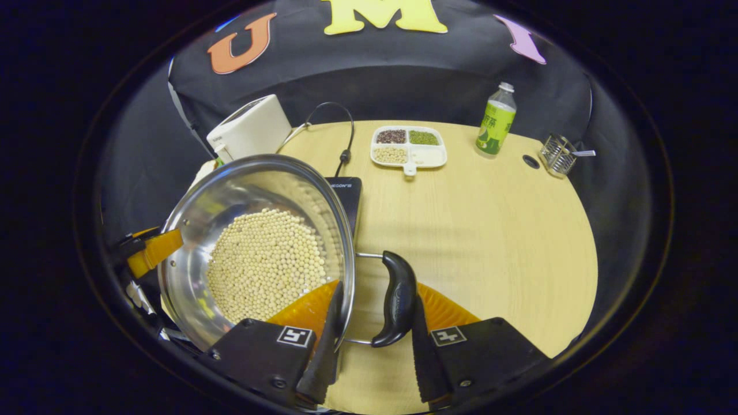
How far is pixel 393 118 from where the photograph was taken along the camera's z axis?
52.8cm

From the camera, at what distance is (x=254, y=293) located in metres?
0.160

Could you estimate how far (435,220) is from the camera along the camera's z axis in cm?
27.8

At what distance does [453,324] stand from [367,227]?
0.721 feet

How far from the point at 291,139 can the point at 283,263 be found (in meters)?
0.429

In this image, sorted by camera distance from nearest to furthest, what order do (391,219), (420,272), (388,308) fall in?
(388,308) → (420,272) → (391,219)

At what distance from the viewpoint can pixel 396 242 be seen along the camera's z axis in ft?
0.863

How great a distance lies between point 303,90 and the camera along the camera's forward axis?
0.430m

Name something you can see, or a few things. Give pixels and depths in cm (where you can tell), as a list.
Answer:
- small wire rack (558, 154)
- light wooden table (490, 230): 25.6 cm
- green bottle (496, 120): 25.9 cm

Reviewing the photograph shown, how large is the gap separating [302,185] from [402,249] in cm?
16.6

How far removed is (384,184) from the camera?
1.081 feet

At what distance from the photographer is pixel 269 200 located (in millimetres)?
214

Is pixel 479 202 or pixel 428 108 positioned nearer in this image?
pixel 479 202

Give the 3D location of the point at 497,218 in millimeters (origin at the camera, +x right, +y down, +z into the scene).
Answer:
(220, 13, 265)

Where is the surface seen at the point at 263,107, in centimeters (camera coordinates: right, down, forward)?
(-25.7, -28.7, 32.1)

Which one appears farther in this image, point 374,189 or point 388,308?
point 374,189

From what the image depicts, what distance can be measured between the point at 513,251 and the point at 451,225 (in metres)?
0.122

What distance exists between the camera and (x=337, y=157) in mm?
380
